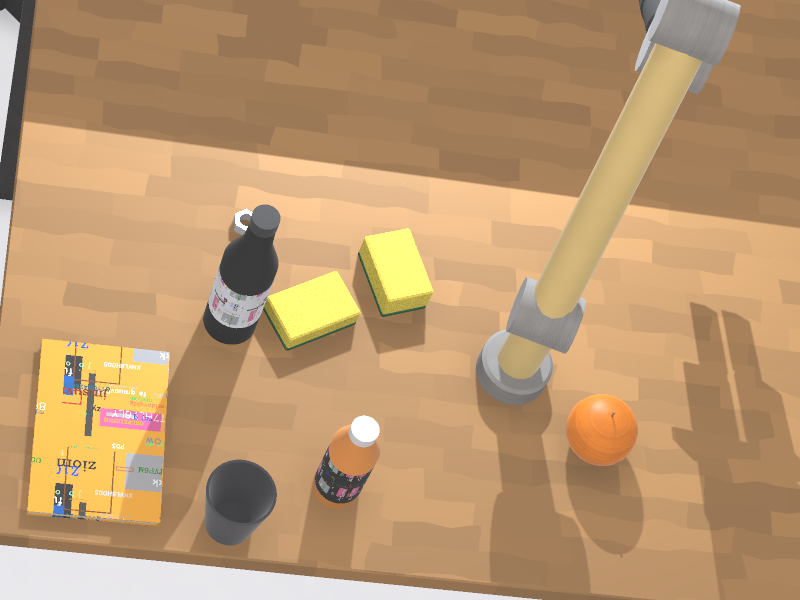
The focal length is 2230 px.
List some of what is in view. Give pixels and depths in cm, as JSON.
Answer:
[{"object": "book", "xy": [99, 433], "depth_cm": 237.2}, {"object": "bottle", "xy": [347, 463], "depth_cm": 231.2}]

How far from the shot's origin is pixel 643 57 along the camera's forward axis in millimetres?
2282

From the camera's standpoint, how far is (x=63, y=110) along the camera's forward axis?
256.4cm

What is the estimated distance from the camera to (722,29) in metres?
2.10

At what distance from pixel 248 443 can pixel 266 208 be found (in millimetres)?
281

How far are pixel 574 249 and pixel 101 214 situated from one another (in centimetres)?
55.6

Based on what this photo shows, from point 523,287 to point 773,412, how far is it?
38.3cm

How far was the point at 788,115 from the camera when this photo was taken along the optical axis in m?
2.81

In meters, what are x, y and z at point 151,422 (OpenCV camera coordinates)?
(-0.267, 0.132, 2.392)

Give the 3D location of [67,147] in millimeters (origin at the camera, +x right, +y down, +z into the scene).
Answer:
(-380, -174, 2542)

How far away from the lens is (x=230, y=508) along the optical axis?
2372mm

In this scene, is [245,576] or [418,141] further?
[245,576]

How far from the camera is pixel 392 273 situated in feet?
8.25

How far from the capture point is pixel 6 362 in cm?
239.7

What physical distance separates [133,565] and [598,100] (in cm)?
101.2

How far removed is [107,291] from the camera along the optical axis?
246.6 cm

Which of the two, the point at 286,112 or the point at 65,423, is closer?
the point at 65,423

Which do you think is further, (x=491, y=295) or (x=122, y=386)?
(x=491, y=295)
